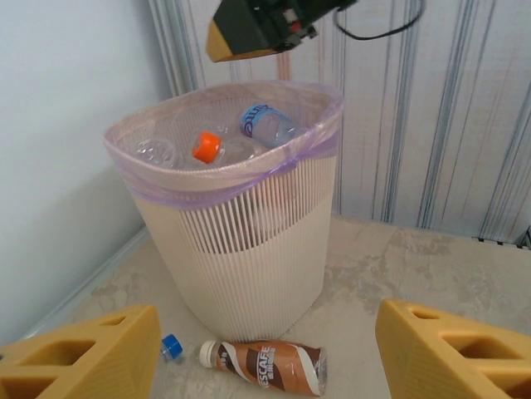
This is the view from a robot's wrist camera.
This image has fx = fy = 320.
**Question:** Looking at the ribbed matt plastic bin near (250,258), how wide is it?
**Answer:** 25.2 cm

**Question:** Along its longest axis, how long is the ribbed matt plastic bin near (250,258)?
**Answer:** 36.9 cm

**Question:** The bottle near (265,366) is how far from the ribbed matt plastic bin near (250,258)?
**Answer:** 13.6 cm

